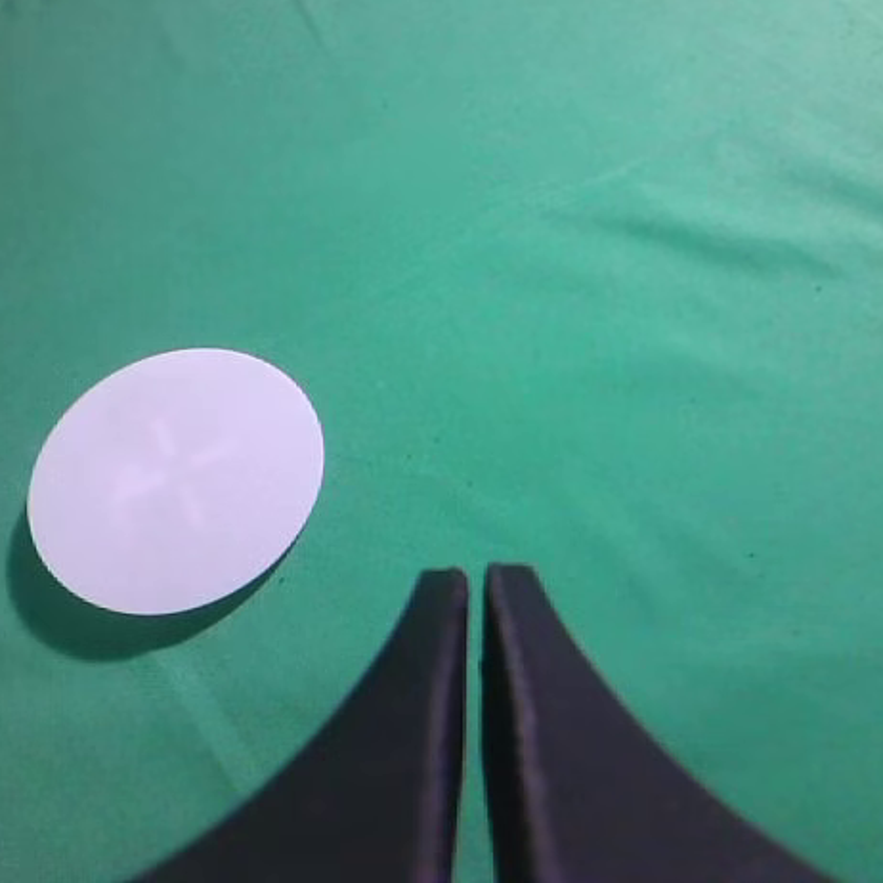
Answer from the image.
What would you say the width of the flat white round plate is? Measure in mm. 118
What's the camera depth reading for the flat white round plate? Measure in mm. 382
